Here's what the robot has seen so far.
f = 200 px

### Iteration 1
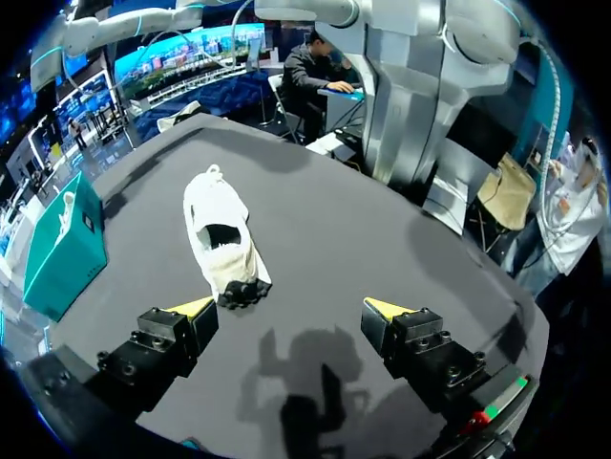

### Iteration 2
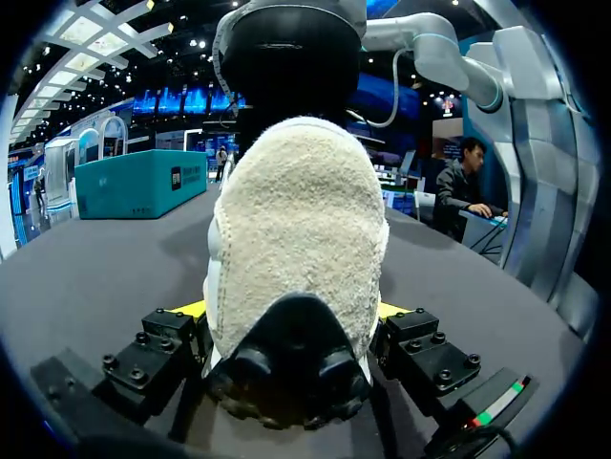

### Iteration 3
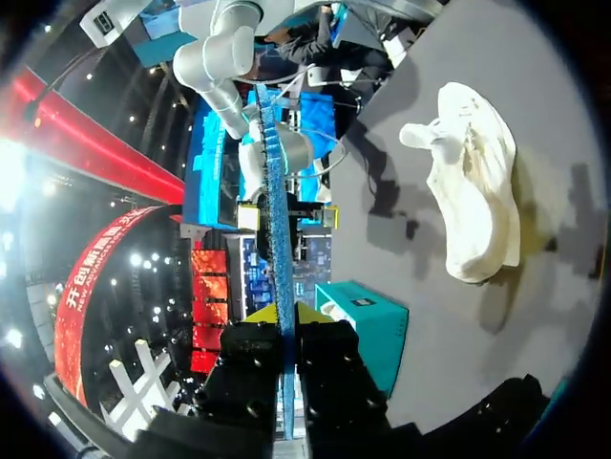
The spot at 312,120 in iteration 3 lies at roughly 236 centimetres from the camera.
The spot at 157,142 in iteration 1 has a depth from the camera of 66 centimetres.
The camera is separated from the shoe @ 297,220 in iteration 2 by 6 centimetres.
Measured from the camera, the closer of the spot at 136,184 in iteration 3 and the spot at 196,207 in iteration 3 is the spot at 196,207 in iteration 3.
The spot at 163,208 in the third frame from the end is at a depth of 41 centimetres.
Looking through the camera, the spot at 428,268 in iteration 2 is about 22 centimetres away.
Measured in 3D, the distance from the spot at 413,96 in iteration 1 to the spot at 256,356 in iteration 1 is 74 centimetres.
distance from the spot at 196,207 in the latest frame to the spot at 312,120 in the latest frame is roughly 186 centimetres
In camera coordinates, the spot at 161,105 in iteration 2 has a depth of 370 centimetres.
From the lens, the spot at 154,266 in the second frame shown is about 18 centimetres away.
